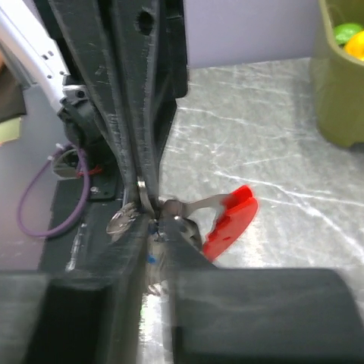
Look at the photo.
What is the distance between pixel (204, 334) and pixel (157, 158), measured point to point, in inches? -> 4.4
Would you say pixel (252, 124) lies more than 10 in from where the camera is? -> yes
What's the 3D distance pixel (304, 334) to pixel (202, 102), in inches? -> 24.5
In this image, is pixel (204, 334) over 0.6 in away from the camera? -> yes
